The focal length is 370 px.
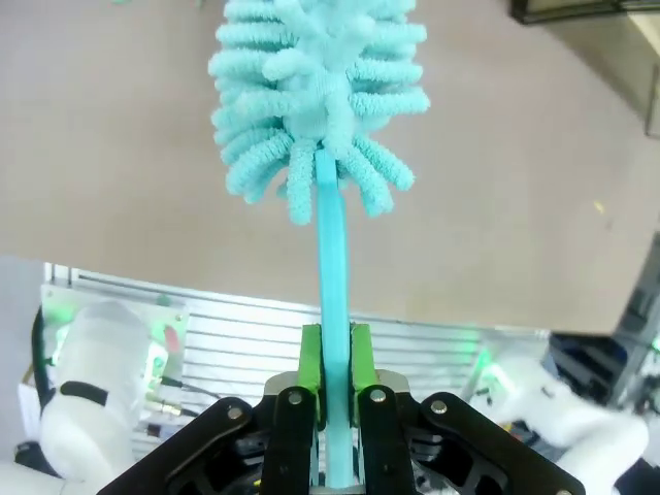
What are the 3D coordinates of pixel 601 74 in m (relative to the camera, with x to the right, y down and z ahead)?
(0.427, -0.282, 0.432)

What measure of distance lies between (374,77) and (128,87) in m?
0.28

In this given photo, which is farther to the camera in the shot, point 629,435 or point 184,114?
point 629,435

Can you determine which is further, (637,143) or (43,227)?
(637,143)

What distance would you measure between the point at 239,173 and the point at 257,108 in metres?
0.02

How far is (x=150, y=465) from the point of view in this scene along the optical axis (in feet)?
0.24

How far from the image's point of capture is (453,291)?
479 mm

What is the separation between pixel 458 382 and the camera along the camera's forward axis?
76.2cm

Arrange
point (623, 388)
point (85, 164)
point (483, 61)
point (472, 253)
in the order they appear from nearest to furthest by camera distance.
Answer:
point (85, 164) < point (483, 61) < point (472, 253) < point (623, 388)

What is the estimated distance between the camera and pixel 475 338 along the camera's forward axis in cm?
73.0

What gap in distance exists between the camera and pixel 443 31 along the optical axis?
351 mm

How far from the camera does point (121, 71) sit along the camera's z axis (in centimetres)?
28.0

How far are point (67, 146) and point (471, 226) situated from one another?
467 millimetres

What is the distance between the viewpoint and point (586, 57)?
41.3 cm

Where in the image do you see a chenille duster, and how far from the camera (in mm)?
(320, 93), 106 mm

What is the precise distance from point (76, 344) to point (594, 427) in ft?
2.85

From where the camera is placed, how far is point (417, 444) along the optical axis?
9.5 centimetres

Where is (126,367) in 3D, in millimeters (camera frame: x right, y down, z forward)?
(-263, 146, 415)
